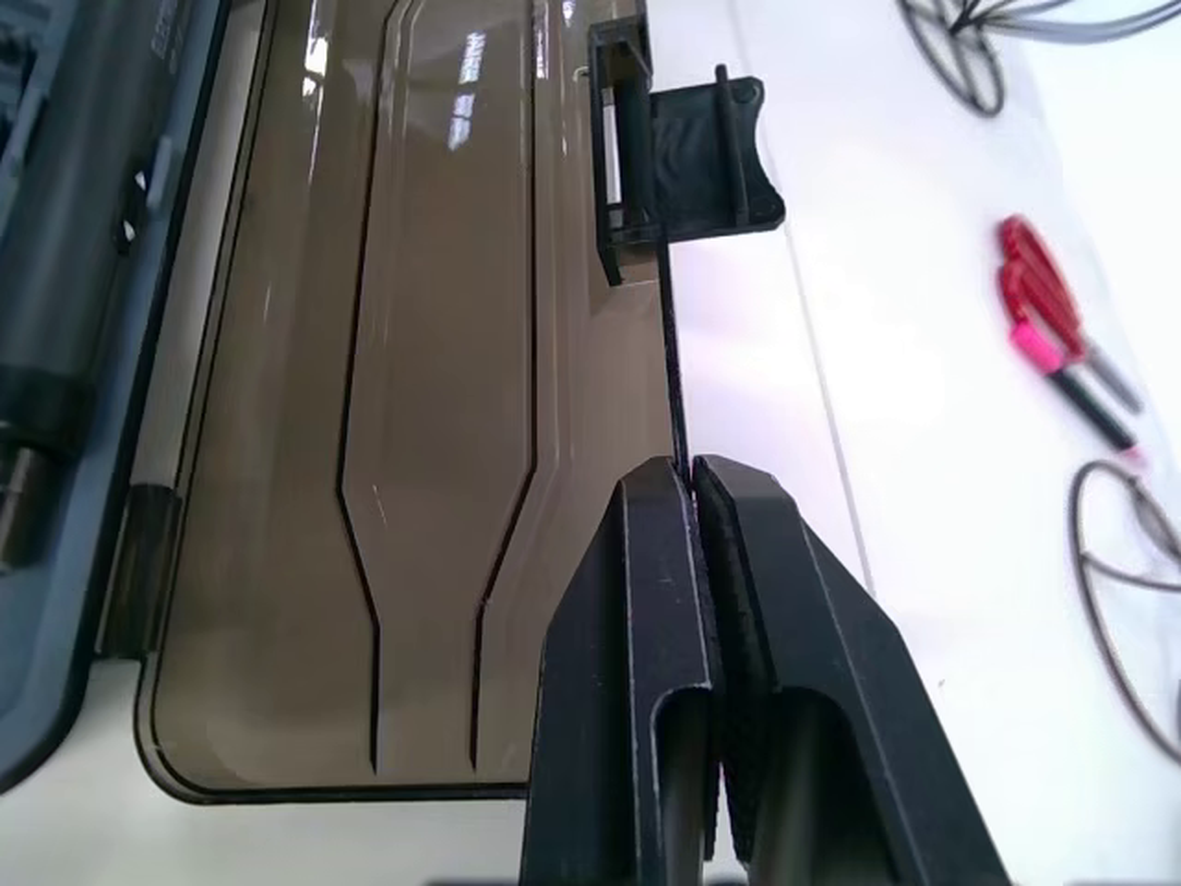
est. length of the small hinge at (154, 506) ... 3 cm
